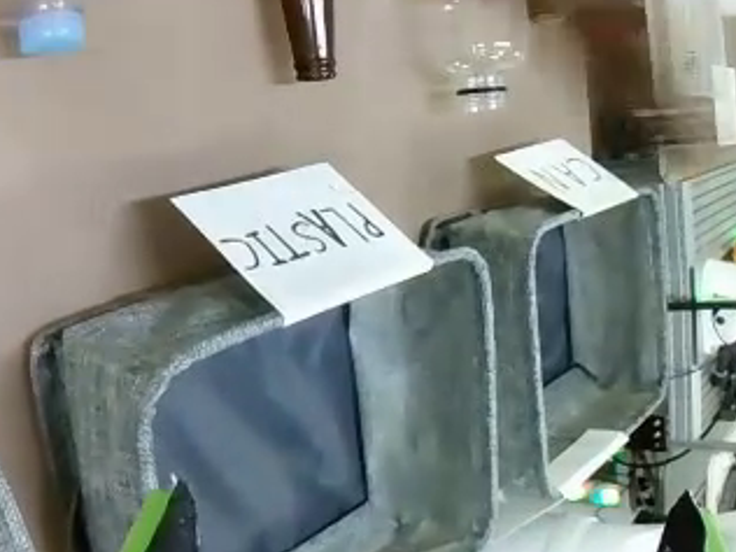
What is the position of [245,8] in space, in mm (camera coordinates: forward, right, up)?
(510, -76, 169)

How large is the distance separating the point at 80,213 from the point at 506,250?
32.0 centimetres

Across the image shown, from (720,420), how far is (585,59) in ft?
4.73

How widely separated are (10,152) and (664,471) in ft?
6.17

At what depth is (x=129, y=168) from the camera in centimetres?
44.6

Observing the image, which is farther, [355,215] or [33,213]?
[355,215]

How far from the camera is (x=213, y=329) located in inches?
14.85

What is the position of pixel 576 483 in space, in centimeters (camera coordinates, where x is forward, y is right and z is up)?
(67.1, 17.3, -17.1)

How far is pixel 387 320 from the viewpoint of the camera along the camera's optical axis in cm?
58.2

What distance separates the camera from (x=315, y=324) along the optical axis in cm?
54.5

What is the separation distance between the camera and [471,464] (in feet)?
1.91

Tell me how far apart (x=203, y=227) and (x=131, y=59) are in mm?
108

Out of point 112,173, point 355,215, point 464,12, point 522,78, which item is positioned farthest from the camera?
point 522,78

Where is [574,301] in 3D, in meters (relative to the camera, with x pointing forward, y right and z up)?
(0.865, 0.215, -0.026)

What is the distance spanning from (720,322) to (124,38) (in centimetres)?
166.8

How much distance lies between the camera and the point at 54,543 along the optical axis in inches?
15.93

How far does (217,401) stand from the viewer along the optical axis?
1.559 feet

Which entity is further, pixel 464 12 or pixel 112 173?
pixel 464 12

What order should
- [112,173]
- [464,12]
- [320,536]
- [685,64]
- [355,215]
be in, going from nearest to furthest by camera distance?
1. [112,173]
2. [355,215]
3. [320,536]
4. [464,12]
5. [685,64]

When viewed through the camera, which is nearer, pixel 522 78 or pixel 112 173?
pixel 112 173

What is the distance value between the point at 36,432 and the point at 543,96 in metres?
0.61

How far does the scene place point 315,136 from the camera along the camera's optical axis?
1.856 ft

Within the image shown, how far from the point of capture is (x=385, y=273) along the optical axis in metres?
0.46
